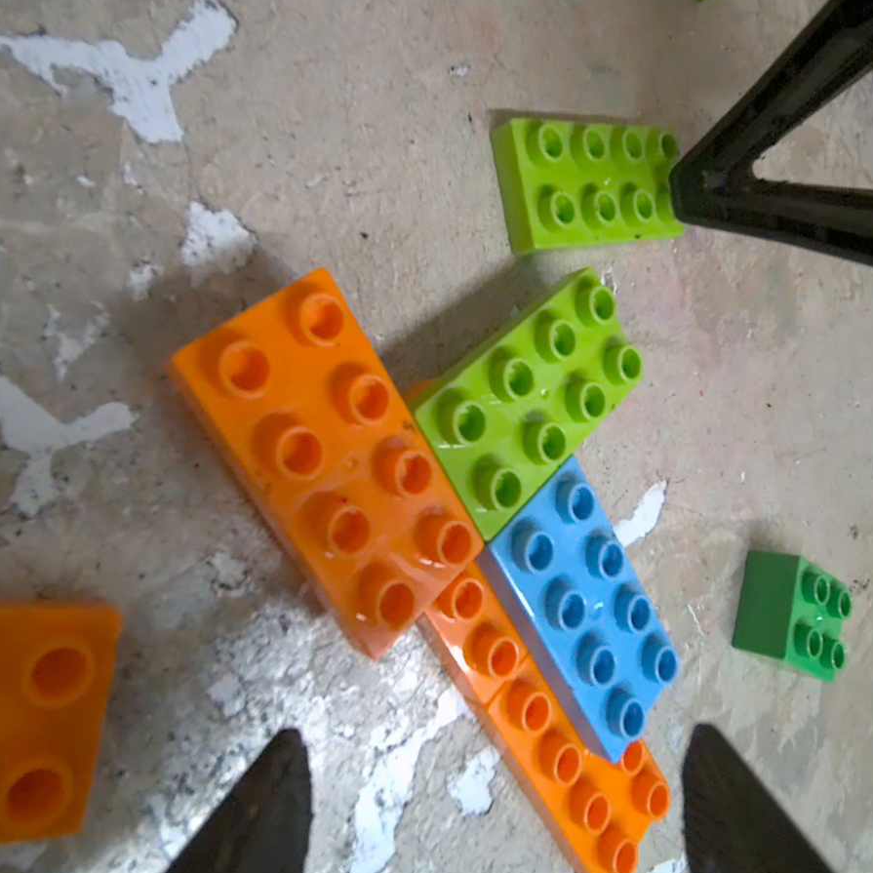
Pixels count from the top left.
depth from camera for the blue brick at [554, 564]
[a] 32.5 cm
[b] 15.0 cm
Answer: [b] 15.0 cm
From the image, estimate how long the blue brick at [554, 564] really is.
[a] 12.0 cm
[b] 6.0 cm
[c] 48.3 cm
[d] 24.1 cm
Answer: [b] 6.0 cm
